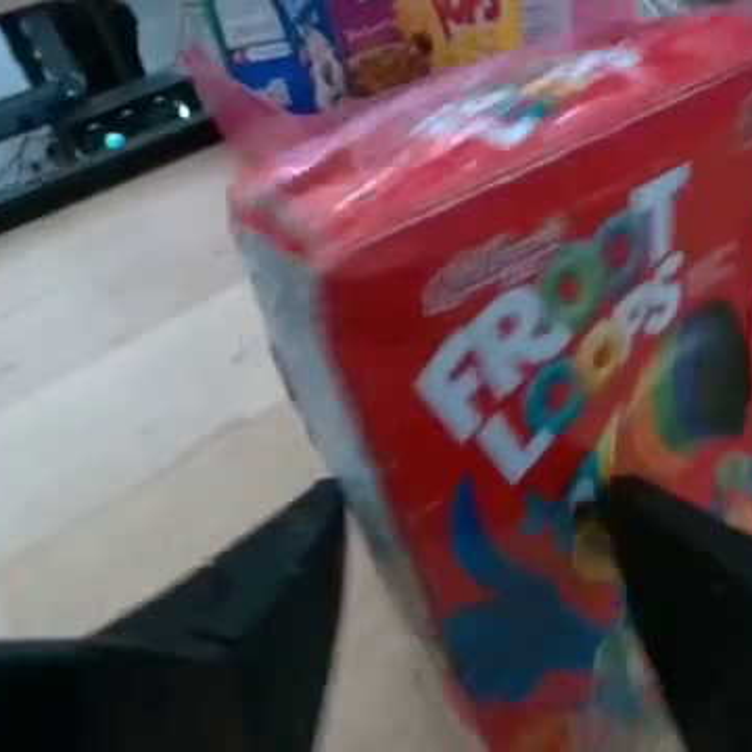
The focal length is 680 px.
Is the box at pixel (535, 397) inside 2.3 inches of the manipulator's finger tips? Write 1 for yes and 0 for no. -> 1
